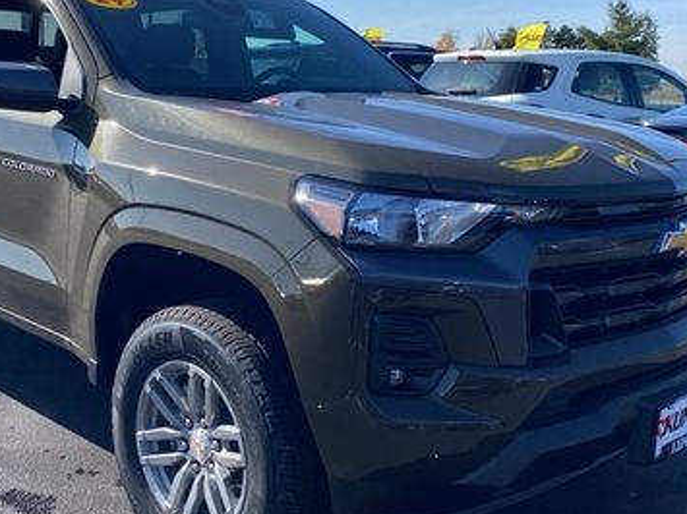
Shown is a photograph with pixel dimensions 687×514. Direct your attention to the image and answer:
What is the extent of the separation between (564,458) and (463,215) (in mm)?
678

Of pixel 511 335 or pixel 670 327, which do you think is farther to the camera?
pixel 670 327

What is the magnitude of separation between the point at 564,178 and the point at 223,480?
4.25 feet

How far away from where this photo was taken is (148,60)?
3179 mm

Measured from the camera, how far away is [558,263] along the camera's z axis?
7.81 ft

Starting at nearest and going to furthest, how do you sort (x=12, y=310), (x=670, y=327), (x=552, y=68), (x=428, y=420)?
1. (x=428, y=420)
2. (x=670, y=327)
3. (x=12, y=310)
4. (x=552, y=68)

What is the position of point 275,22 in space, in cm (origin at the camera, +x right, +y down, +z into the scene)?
(-30, -104, 393)

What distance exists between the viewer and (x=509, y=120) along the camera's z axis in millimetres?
2982

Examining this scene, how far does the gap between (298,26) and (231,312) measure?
1862 millimetres

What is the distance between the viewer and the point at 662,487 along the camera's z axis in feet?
11.9

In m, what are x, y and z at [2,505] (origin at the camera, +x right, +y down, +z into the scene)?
(-1.21, 0.89, 3.16)

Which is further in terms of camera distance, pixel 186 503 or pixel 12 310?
pixel 12 310

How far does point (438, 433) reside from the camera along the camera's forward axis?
2246 millimetres

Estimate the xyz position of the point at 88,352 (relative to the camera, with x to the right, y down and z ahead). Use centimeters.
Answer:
(-88, 33, 308)

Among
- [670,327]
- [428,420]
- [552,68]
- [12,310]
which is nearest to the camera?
[428,420]

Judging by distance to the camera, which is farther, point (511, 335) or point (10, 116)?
point (10, 116)

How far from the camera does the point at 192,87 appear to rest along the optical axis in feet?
10.4

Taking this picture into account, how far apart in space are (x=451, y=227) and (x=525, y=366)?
38cm

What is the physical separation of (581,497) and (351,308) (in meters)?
1.74

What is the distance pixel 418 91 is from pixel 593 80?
6.71m

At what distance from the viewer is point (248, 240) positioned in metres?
2.42

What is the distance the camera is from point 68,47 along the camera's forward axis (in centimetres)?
317

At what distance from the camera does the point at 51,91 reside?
9.49ft
